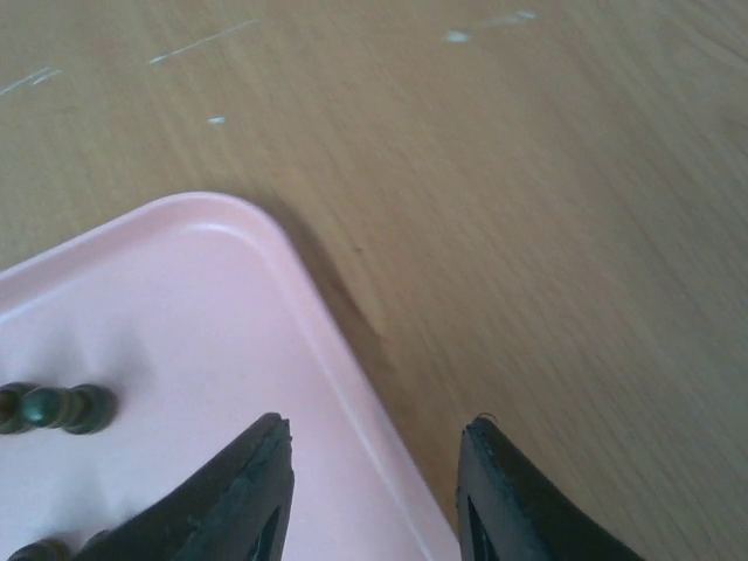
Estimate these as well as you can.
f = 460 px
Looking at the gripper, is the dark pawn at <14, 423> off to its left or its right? left
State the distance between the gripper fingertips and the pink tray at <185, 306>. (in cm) 9.0 cm
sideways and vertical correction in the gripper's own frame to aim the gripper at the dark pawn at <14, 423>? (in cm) left 10.7 cm, down 2.4 cm
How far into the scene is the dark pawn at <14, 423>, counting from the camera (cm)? 13.2 cm
